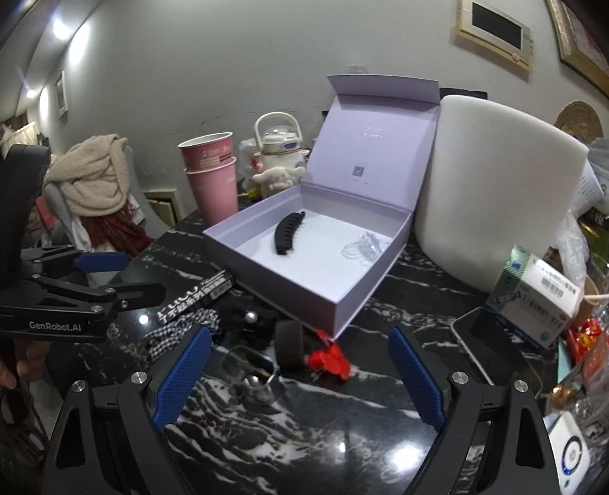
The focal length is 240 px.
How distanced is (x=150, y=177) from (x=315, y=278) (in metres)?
1.09

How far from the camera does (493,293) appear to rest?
0.764 ft

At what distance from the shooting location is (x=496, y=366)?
0.18m

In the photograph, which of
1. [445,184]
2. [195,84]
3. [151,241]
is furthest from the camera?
[151,241]

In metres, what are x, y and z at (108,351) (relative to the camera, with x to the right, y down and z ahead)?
(-0.252, 0.131, 0.214)

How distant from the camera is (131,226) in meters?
0.80

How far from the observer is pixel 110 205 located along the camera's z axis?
0.71 meters

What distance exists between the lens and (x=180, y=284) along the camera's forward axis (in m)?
0.32

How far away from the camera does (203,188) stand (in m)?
0.34

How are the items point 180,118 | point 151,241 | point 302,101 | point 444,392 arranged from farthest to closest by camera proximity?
1. point 151,241
2. point 180,118
3. point 302,101
4. point 444,392

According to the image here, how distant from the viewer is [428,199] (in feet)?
1.14

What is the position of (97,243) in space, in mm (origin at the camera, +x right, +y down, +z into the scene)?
(-775, -25, 663)

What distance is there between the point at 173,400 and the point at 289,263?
11.20 inches

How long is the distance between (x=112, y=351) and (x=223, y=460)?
20.0cm

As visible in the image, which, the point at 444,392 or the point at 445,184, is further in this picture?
the point at 445,184

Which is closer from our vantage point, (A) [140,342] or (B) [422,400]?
(B) [422,400]

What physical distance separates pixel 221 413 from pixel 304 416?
0.250 ft

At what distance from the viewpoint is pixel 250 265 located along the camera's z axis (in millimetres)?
274

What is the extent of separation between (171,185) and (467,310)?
1142 millimetres

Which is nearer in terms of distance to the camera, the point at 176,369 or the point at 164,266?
the point at 176,369

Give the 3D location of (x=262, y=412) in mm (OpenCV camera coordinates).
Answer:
(-37, 145, 177)

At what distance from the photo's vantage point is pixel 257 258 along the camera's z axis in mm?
359

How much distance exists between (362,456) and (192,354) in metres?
0.16
